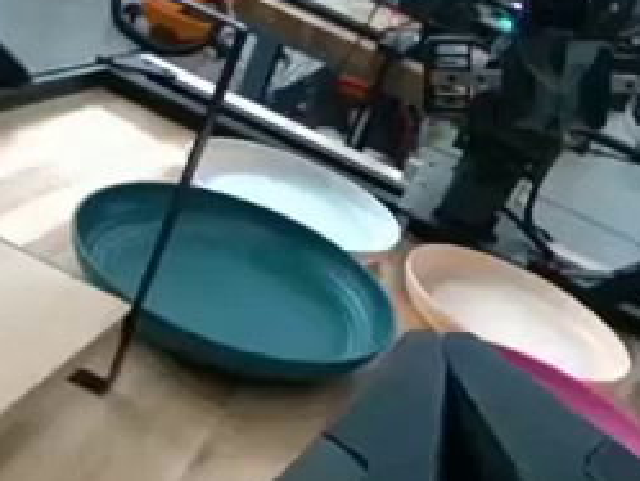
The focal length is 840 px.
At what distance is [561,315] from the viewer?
0.673 metres

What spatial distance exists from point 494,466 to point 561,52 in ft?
1.772

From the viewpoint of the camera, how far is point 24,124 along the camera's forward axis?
642mm

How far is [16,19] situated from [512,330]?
3844 millimetres

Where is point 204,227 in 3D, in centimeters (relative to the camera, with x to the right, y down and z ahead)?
(-7.6, -0.9, 56.4)

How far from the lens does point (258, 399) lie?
43.4cm

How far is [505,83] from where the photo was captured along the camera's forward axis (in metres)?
0.598

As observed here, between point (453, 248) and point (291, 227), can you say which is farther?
point (453, 248)

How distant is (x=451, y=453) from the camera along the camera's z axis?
0.088 m

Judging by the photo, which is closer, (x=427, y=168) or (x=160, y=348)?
(x=160, y=348)

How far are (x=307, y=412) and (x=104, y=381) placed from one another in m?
0.106

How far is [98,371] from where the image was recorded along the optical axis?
1.322 feet

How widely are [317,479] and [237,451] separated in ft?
1.106

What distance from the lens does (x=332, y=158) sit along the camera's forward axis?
831 millimetres

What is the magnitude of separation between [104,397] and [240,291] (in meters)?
0.143

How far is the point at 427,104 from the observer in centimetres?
61.4

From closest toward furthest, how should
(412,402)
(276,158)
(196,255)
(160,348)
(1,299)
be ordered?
1. (412,402)
2. (1,299)
3. (160,348)
4. (196,255)
5. (276,158)

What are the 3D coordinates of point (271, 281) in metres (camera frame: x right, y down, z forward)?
(-0.031, 0.027, 0.548)

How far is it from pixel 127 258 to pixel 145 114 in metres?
0.312

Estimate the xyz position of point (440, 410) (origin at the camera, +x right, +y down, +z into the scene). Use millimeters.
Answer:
(12, 16, 81)

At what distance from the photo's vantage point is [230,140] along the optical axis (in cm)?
76.0

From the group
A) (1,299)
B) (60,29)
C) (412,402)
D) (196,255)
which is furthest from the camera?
(60,29)

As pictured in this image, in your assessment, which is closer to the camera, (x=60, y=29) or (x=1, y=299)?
(x=1, y=299)
